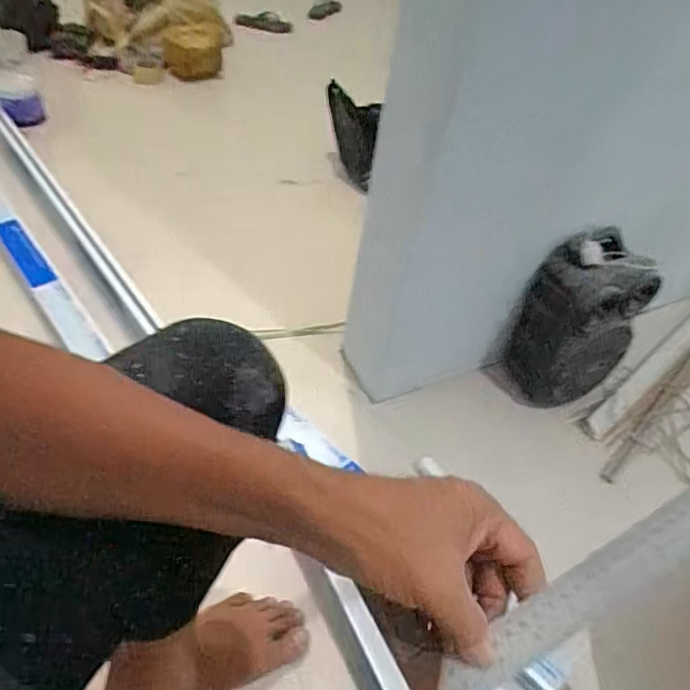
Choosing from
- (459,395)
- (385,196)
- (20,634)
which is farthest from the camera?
(459,395)

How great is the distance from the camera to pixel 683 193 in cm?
111.1

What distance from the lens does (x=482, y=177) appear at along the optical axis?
0.894 m

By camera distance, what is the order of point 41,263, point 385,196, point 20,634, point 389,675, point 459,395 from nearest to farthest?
1. point 20,634
2. point 389,675
3. point 385,196
4. point 459,395
5. point 41,263

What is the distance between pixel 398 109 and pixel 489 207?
365mm

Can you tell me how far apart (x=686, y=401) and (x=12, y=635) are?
3.688ft

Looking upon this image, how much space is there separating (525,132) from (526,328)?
317 mm

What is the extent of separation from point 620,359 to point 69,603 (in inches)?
39.19

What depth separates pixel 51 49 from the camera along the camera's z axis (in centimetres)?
169.6

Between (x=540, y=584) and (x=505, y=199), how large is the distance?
769mm

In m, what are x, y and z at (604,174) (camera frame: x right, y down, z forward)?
(0.473, -0.311, 1.010)

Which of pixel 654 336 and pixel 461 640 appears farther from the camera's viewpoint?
pixel 654 336

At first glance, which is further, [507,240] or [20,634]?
[507,240]

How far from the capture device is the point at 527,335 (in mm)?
953

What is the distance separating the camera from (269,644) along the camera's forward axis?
0.695 m

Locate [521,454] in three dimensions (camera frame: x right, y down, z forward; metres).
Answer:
(0.328, 0.204, 1.029)

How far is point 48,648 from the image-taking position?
1.275ft

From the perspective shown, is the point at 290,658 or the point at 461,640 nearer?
the point at 461,640

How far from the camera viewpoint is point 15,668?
0.379 meters

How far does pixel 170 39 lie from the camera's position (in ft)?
4.425

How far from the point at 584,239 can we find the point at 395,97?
385mm

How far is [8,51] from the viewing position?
1.669 metres

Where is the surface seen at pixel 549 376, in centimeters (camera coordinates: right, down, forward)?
(36.0, 5.6, 97.3)
